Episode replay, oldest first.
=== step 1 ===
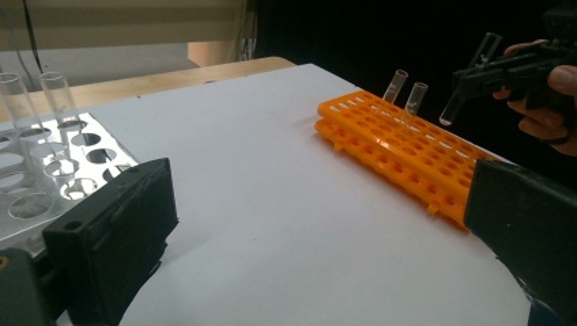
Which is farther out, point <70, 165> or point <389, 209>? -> point <389, 209>
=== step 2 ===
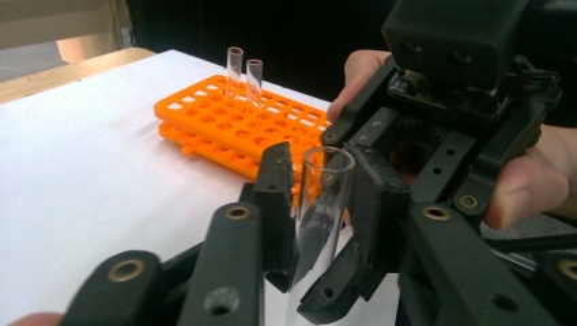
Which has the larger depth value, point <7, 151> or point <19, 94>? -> point <19, 94>
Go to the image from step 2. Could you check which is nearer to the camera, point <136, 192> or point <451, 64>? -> point <451, 64>
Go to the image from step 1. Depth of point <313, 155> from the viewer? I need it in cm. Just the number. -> 39.0
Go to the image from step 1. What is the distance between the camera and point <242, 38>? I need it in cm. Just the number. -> 186.3
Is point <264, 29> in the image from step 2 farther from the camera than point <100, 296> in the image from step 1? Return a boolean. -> true
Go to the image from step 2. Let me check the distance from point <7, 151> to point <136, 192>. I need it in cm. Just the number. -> 14.9
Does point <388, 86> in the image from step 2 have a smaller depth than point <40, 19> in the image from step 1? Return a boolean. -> true
